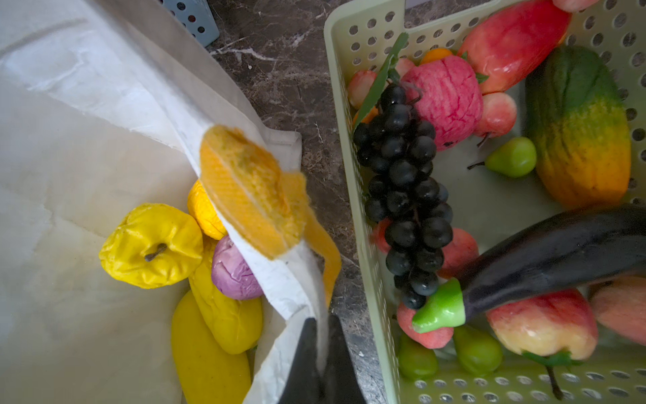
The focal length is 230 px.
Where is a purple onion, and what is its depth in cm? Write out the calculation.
Location: (232, 275)
Edges: (215, 249), (246, 299)
Size in pixels = √((246 − 215)² + (299 − 249)²) = 59 px
Real size ≈ 4.7 cm
Distance from the camera = focal length × real size ÷ size in pixels = 230 × 4.7 ÷ 59 = 18.3 cm
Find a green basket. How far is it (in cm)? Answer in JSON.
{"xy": [364, 26], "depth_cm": 18.6}
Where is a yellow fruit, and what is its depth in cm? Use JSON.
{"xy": [151, 253], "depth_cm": 17.6}
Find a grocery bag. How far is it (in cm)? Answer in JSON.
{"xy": [115, 91], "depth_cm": 10.8}
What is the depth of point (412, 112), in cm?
16.9
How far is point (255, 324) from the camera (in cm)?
21.3
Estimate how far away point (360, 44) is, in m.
0.201
